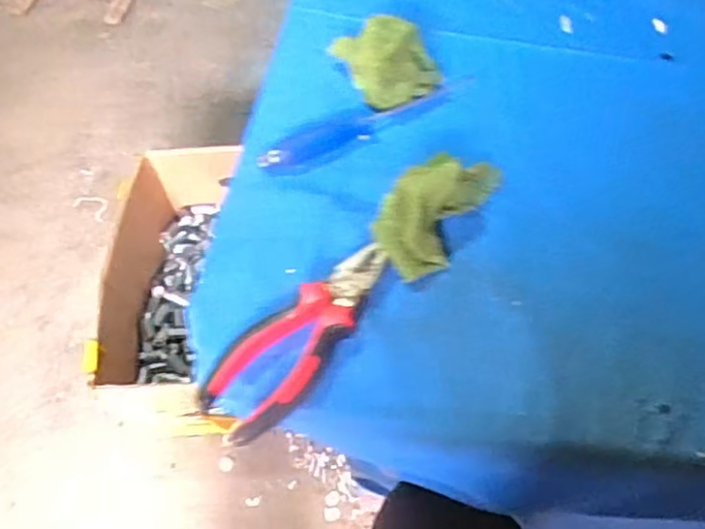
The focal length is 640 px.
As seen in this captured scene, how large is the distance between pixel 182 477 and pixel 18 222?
2.012 feet

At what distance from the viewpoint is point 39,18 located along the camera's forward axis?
162.2cm

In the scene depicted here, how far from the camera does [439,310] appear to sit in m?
0.428

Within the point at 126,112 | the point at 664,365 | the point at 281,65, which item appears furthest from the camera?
the point at 126,112

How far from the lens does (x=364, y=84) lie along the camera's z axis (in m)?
0.526

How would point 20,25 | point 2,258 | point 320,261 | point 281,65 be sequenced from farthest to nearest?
point 20,25
point 2,258
point 281,65
point 320,261

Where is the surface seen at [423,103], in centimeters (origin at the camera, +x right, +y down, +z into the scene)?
(6.0, -13.4, 53.3)

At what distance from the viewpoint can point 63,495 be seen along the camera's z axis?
3.400 feet

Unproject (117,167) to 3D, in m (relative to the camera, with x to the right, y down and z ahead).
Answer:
(-0.470, -0.197, 1.365)

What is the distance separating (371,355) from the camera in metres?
0.410

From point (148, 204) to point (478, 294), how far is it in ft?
2.558

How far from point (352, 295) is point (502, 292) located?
103 mm

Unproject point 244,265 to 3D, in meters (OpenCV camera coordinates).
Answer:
(-0.073, 0.001, 0.457)

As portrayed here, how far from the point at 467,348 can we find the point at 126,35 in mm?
1441

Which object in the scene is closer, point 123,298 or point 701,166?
point 701,166

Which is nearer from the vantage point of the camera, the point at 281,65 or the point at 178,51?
the point at 281,65

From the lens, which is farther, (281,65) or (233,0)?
(233,0)

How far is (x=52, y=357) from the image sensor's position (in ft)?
3.804

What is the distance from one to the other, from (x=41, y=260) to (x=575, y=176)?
1064 millimetres

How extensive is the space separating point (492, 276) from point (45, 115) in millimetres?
1310

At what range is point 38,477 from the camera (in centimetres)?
106.3

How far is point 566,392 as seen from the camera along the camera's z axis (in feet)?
1.281

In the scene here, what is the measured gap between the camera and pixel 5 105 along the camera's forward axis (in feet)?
4.902
